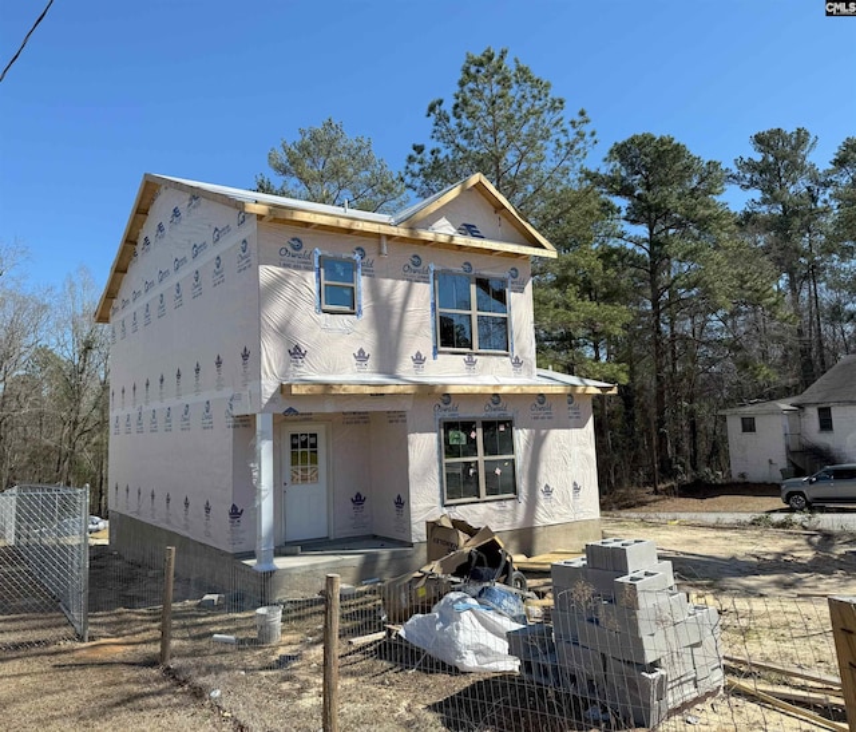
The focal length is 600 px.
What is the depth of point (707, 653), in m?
5.19
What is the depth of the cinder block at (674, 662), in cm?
491.4
